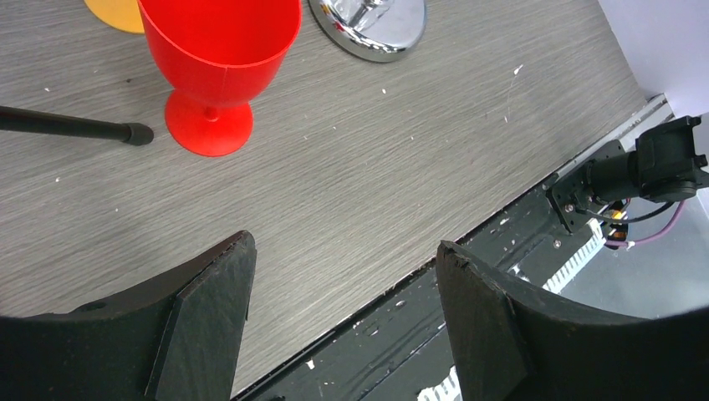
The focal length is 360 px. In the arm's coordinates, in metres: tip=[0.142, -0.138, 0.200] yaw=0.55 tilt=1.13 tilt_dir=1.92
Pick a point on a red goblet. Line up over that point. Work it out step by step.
Red goblet: pixel (220, 41)
Where the gripper would land: (262, 264)
Gap right in the picture: about -0.053 m
Gap up in the picture: about 0.150 m
Picture right, in the arm's axes = (cos(yaw), sin(yaw)) = (cos(0.55), sin(0.55)) = (0.853, 0.523)
Picture up, in the arm's axes = (-sin(yaw), cos(yaw)) = (-0.523, 0.853)
Move = gap right * picture right + gap up * picture up = -0.053 * (0.853, 0.523) + 0.150 * (-0.523, 0.853) = (-0.124, 0.100) m
New position = tip + move = (0.142, -0.138) + (-0.124, 0.100) = (0.018, -0.038) m
Length of the move = sqrt((-0.124)^2 + 0.100^2) = 0.159 m
Lined up to begin with (within 0.02 m)? 0.159 >= 0.02, so no
